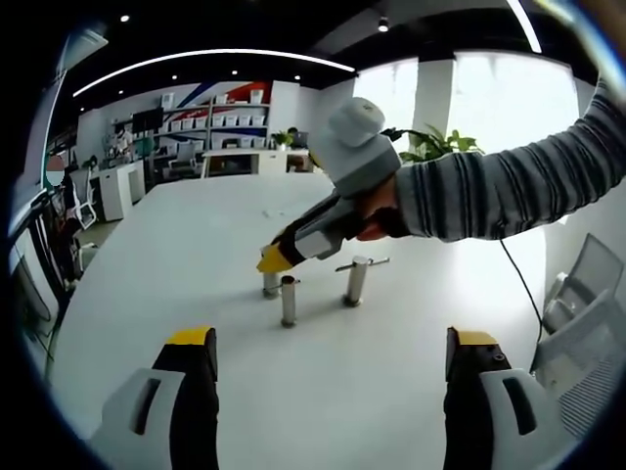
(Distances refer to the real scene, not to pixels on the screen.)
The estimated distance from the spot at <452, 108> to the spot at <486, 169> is 289 cm.
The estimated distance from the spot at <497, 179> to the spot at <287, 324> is 26 cm.
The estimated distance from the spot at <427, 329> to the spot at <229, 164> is 486 cm.
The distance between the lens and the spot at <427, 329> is 22 cm.
